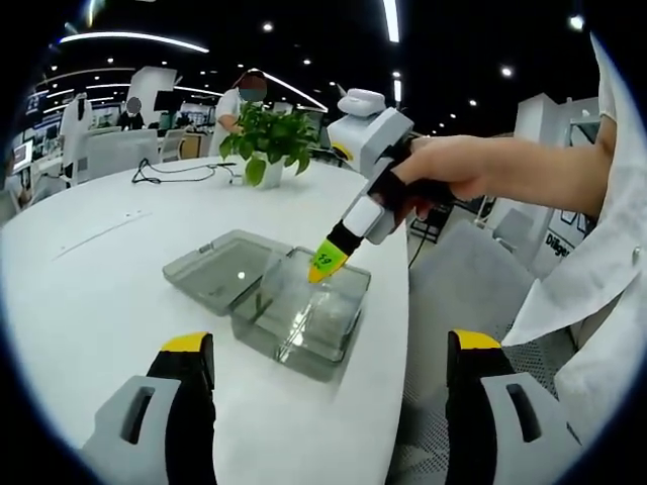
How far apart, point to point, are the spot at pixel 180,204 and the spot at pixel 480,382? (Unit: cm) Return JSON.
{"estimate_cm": 61.0}
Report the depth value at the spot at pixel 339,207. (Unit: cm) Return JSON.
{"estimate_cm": 71.0}
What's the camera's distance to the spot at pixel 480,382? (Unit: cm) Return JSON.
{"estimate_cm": 5.2}
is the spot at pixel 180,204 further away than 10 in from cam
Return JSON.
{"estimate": true}
